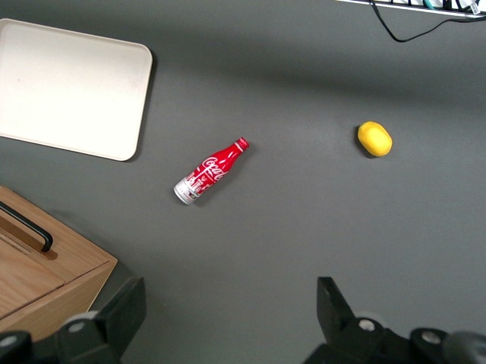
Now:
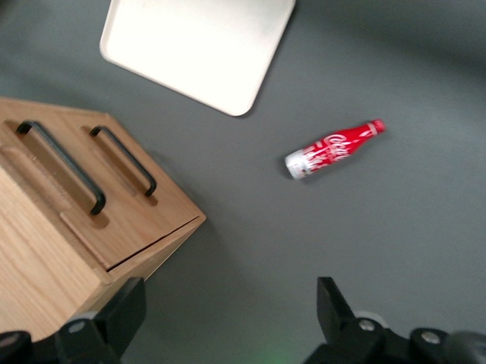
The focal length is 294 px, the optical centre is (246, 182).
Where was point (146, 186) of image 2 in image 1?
[42, 243]
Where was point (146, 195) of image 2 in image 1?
[43, 251]
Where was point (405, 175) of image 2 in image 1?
[279, 179]
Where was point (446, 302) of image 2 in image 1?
[343, 279]
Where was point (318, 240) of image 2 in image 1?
[224, 253]
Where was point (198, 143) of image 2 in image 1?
[96, 192]
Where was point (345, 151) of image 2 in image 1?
[220, 169]
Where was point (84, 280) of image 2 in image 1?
out of view
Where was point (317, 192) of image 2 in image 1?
[212, 211]
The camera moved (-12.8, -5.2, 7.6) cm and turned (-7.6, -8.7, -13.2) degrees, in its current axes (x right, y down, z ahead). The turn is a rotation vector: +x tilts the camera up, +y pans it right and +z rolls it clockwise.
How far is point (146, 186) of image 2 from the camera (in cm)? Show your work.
Same point in image 1: (42, 243)
Lens distortion: small
Corrected for the turn = (42, 243) rotated by (7.6, 8.7, 13.2) degrees = (100, 161)
Disparity in x = 100 - 146 = -46 px
Pixels from centre = 100 - 246 = -146 px
Depth = (focal length * move right - pixels from centre * move ahead) / disparity = (294 * (-12.8) - (-146) * 7.6) / (-46) = (-3763.2 - (-1109.6)) / (-46) = -2653.6 / (-46) = 57.7 cm
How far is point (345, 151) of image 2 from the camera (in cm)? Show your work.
Same point in image 1: (220, 169)
Lens distortion: small
Corrected for the turn = (220, 169) rotated by (7.6, 8.7, 13.2) degrees = (273, 129)
Disparity in x = 273 - 345 = -72 px
Pixels from centre = 273 - 246 = 27 px
Depth = (focal length * move right - pixels from centre * move ahead) / disparity = (294 * (-12.8) - 27 * 7.6) / (-72) = (-3763.2 - 205.2) / (-72) = -3968.4 / (-72) = 55.1 cm
